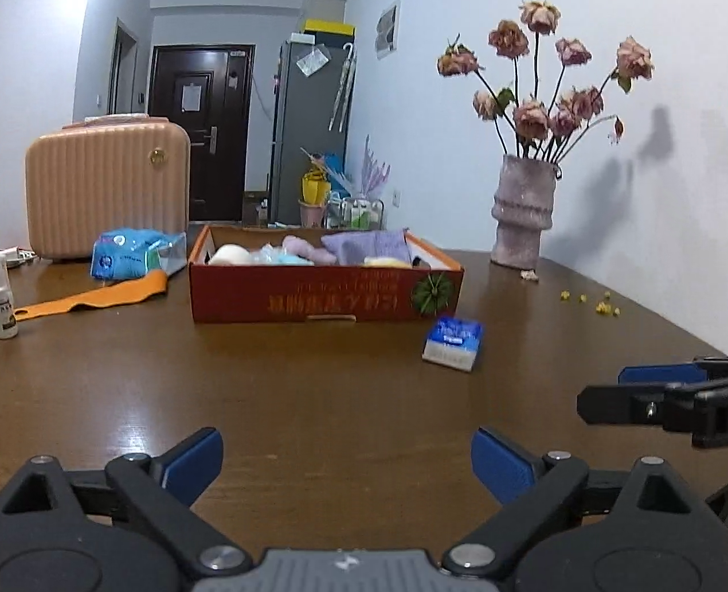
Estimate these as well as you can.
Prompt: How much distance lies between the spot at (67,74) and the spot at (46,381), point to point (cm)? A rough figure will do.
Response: About 279 centimeters

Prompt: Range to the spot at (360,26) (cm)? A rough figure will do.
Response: About 275 centimeters

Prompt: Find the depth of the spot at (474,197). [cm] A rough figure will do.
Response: About 145 centimeters

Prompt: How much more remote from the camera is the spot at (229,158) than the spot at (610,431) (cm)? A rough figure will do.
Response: About 414 centimeters

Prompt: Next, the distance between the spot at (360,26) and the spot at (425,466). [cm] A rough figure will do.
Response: About 327 centimeters

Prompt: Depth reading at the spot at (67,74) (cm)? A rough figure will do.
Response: About 199 centimeters

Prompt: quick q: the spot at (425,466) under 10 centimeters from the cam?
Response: No

